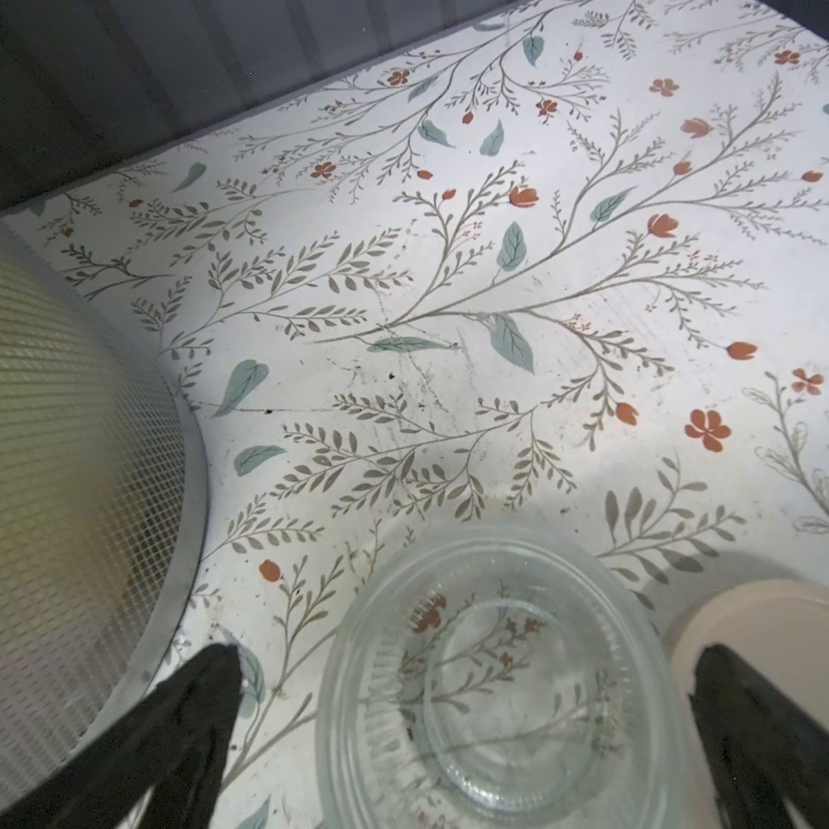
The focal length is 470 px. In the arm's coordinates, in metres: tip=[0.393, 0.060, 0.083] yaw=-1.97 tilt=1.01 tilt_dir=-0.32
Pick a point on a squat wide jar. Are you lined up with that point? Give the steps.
Squat wide jar: pixel (496, 682)
Spot straight below the gripper: (500, 685)
Error right in the picture ≈ -0.002 m
Error up in the picture ≈ 0.001 m
Picture right, in the arm's axes = (cos(yaw), sin(yaw)) = (cos(-1.97), sin(-1.97)) = (-0.389, -0.921)
Picture up, in the arm's axes = (-sin(yaw), cos(yaw)) = (0.921, -0.389)
Move = error right · picture right + error up · picture up = -0.002 · (-0.389, -0.921) + 0.001 · (0.921, -0.389) = (0.002, 0.001) m
New position = tip + move = (0.393, 0.060) + (0.002, 0.001) = (0.395, 0.061) m
Distance to move = √(0.002² + 0.001²) = 0.002 m
Lined up (within 0.02 m)? 0.002 < 0.02, so yes
